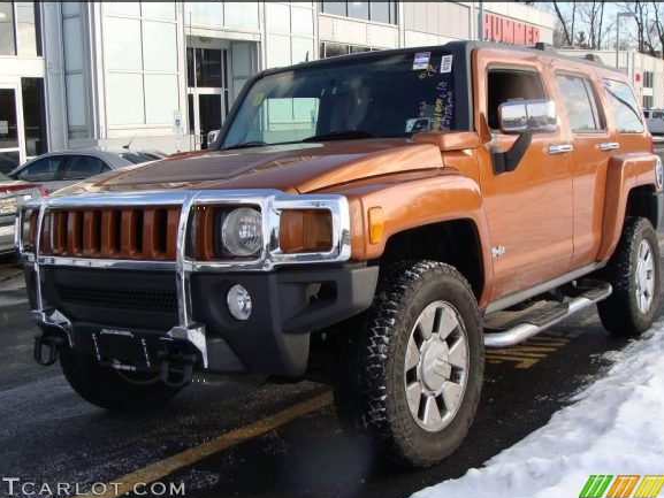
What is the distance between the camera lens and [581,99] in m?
5.72

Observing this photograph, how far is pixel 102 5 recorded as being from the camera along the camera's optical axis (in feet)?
65.4

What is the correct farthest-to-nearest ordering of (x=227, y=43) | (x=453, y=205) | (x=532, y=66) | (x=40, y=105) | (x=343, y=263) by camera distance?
1. (x=227, y=43)
2. (x=40, y=105)
3. (x=532, y=66)
4. (x=453, y=205)
5. (x=343, y=263)

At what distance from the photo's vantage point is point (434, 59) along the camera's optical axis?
466 centimetres

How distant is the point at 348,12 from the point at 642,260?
25.5 metres

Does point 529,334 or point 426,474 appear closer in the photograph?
point 426,474

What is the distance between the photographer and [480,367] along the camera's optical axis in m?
4.03

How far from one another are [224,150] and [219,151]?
5 centimetres

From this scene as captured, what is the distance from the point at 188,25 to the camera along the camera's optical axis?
22.4m

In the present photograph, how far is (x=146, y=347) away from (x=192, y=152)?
1.90m

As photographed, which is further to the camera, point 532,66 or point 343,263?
point 532,66

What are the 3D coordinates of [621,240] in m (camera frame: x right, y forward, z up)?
(2.11, 5.95, 0.06)

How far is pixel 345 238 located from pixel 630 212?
13.1 feet

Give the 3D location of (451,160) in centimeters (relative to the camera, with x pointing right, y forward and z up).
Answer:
(62, 421, 46)

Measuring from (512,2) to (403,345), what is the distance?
4212 cm

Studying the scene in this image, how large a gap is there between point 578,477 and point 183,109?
20.5m

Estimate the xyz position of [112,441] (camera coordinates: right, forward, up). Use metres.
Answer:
(-1.18, 4.37, -1.03)

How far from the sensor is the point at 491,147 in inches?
177

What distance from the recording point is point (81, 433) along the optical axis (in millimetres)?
4496

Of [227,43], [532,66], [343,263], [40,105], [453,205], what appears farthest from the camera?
[227,43]

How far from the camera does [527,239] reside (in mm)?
4753

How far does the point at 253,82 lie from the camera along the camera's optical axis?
5.61 metres

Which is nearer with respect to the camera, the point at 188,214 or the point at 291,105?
the point at 188,214
